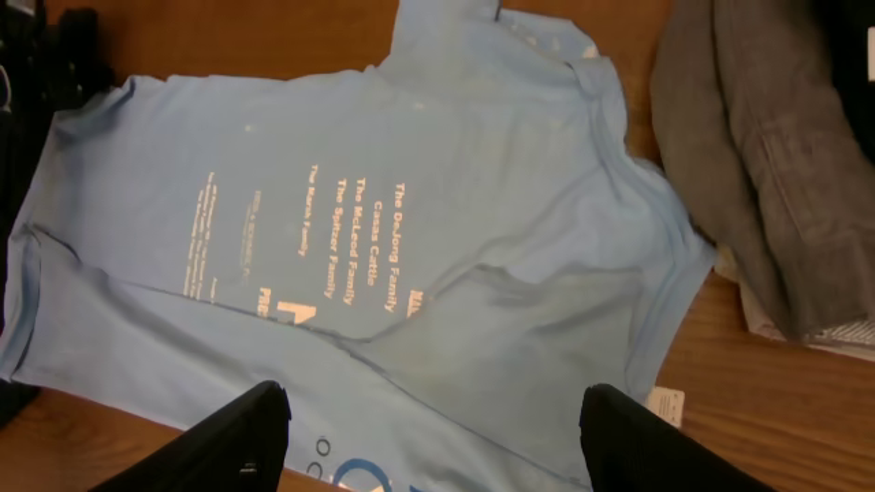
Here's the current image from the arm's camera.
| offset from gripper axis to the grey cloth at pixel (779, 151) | right: 188 mm / up: 18 mm |
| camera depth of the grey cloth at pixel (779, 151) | 240 mm |
